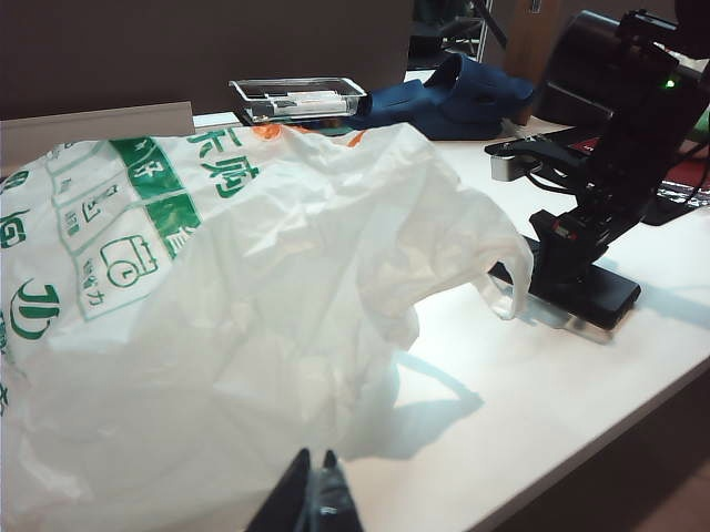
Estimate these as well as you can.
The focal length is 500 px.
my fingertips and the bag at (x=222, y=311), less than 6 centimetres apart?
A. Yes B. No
B.
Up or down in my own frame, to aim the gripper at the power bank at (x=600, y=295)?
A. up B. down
B.
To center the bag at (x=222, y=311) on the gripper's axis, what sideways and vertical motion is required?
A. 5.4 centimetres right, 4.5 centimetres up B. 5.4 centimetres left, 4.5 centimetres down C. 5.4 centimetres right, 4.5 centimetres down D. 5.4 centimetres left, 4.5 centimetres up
B.
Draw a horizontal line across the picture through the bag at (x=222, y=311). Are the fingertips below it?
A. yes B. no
A.
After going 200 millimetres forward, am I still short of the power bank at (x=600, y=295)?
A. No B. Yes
B.
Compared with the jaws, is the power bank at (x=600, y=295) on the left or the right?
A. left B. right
B.
